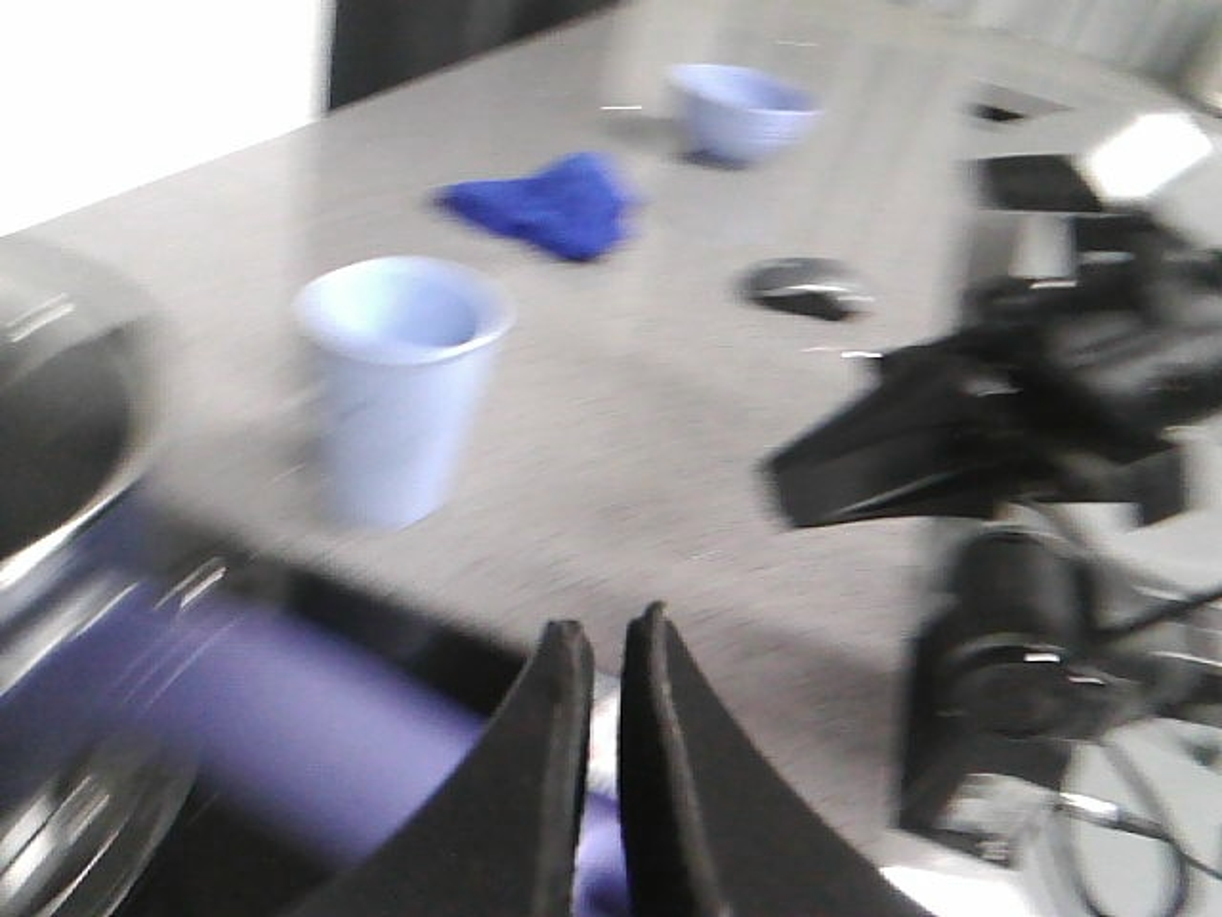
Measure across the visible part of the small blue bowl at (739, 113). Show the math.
Real size ≈ 14.3 cm
Edge pixels: (680, 114), (816, 114)
Size in pixels = 816 − 680 = 136 px
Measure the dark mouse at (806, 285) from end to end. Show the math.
Real size ≈ 10.0 cm
Edge pixels: (748, 274), (872, 298)
Size in pixels = √((872 − 748)² + (298 − 274)²) = 126 px
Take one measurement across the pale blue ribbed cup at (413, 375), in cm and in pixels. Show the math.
Real size ≈ 12.5 cm
Edge pixels: (394, 256), (435, 510)
Size in pixels = √((435 − 394)² + (510 − 256)²) = 257 px
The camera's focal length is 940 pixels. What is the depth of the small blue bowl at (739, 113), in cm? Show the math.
Distance = focal length × real size / size in pixels = 940 × 14.3 / 136 = 98.8 cm
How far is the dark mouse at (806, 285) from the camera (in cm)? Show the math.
Distance = focal length × real size / size in pixels = 940 × 10.0 / 126 = 74.6 cm
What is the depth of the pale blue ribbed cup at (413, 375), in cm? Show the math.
Distance = focal length × real size / size in pixels = 940 × 12.5 / 257 = 45.7 cm
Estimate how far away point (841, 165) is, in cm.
111.0
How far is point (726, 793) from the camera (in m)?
0.077
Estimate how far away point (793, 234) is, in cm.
89.5
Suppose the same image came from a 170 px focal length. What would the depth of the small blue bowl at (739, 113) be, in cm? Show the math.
Distance = focal length × real size / size in pixels = 170 × 14.3 / 136 = 17.9 cm
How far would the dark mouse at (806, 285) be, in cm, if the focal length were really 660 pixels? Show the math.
Distance = focal length × real size / size in pixels = 660 × 10.0 / 126 = 52.4 cm
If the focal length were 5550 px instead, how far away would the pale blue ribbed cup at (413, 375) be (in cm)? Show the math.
Distance = focal length × real size / size in pixels = 5550 × 12.5 / 257 = 269.9 cm
